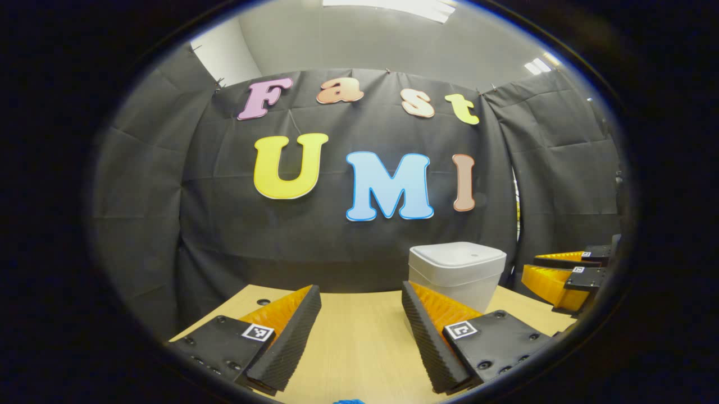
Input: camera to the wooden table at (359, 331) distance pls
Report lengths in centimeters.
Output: 44.2
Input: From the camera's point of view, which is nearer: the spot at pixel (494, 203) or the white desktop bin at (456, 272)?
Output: white desktop bin at (456, 272)
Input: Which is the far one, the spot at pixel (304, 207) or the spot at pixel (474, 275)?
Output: spot at pixel (304, 207)
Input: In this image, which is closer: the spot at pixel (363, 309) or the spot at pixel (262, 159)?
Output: spot at pixel (363, 309)
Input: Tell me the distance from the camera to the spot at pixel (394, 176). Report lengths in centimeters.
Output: 77.6
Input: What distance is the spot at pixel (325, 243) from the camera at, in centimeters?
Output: 74.2
